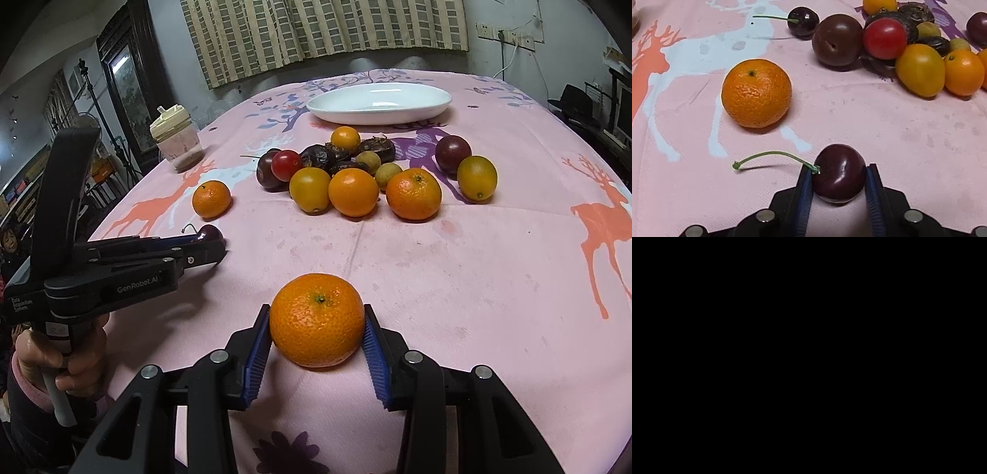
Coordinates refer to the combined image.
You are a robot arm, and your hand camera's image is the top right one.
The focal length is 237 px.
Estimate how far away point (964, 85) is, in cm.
16.4
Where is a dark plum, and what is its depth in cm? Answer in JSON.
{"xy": [837, 40], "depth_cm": 16.3}
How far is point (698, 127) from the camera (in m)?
0.138
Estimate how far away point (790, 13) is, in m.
0.197
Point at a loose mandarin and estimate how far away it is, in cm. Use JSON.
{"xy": [757, 92], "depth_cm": 12.6}
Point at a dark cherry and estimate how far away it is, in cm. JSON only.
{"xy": [839, 172], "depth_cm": 10.9}
